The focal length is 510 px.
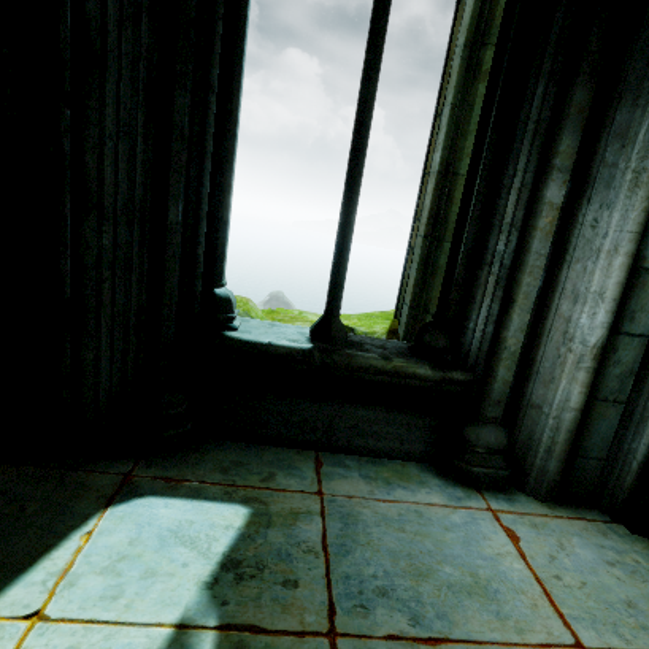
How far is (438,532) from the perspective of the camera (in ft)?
8.82

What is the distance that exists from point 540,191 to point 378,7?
4.76 feet

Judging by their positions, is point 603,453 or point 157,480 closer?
point 157,480

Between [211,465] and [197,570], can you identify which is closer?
[197,570]

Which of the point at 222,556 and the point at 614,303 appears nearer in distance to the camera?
the point at 222,556

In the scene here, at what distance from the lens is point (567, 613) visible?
215cm

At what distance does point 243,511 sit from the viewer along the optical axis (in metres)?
2.64

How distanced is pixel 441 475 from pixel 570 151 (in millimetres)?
2196

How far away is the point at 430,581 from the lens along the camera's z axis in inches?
88.9

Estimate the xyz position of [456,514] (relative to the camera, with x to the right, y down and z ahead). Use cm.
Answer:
(80, 116, 290)

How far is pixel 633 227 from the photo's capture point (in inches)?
114

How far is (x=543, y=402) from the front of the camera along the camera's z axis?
10.6ft

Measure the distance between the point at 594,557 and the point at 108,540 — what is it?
2.57 m

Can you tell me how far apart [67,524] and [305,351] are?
5.50ft

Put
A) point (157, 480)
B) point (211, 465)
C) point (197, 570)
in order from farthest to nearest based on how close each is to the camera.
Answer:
point (211, 465)
point (157, 480)
point (197, 570)

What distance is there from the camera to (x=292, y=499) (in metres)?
2.83

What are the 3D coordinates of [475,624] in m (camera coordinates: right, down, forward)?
(0.66, 1.31, 2.01)

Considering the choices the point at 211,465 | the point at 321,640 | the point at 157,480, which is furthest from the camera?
the point at 211,465

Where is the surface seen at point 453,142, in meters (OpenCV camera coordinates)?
(1.77, -2.41, 7.19)

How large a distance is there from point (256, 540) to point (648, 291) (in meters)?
2.69

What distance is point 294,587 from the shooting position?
6.89 feet

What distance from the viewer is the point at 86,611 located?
184cm

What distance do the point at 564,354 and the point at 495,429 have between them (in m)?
0.67
